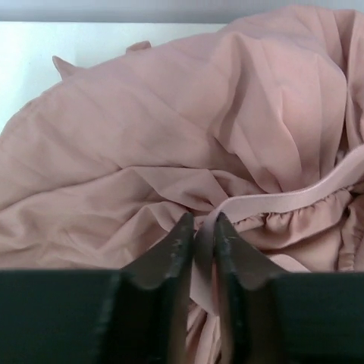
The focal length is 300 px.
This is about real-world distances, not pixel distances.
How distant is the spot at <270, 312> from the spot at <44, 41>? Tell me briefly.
Around 37.7 cm, point to point.

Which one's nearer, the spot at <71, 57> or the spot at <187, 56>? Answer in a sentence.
That would be the spot at <187, 56>.

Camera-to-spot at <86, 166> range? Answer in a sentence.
I'd say 18.3 cm.

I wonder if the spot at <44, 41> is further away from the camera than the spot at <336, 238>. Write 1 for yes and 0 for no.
1

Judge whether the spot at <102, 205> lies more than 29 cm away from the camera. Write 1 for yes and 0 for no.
0

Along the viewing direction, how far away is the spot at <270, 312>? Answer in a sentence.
Its depth is about 3.1 cm.

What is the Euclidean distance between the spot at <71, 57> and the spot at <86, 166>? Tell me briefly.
~19.6 cm

